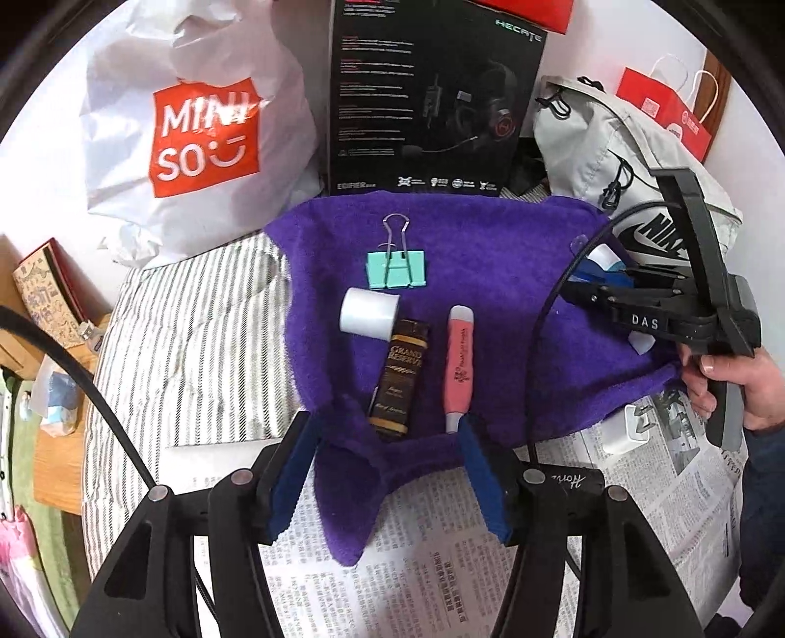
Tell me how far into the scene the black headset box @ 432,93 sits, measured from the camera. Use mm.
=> The distance between the lens and the black headset box @ 432,93 is 209 mm.
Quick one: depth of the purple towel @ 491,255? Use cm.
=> In camera coordinates, the purple towel @ 491,255 has a depth of 25.3 cm.
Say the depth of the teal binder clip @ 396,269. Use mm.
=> In this image, the depth of the teal binder clip @ 396,269 is roughly 214 mm.
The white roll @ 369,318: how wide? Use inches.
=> The white roll @ 369,318 has a width of 1.3 in.
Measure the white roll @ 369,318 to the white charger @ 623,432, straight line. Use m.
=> The 3D distance between the white roll @ 369,318 and the white charger @ 623,432 comes to 0.183 m.
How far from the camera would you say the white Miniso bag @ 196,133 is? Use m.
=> The white Miniso bag @ 196,133 sits 0.133 m from the camera.
